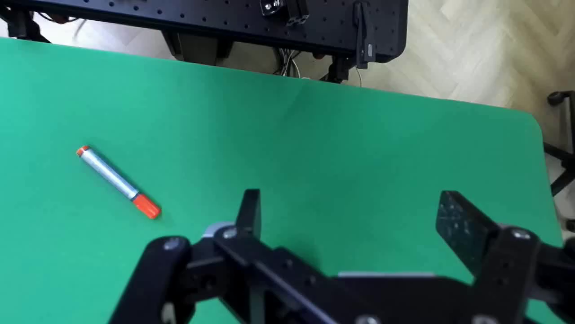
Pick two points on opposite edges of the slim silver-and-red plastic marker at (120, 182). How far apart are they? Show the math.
Real size ≈ 13.2 cm
Endpoints: (79, 148), (158, 215)
Size in the image = √((158 - 79)² + (215 - 148)²) = 104 px
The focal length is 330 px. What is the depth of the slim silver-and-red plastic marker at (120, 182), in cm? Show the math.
Depth = focal length · real size / size in the image = 330 · 13.2 / 104 = 41.9 cm
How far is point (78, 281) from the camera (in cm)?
43.7
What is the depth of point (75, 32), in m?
1.005
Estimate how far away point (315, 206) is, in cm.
51.9
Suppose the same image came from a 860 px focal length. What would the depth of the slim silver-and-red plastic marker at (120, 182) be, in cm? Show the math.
Depth = focal length · real size / size in the image = 860 · 13.2 / 104 = 109.2 cm
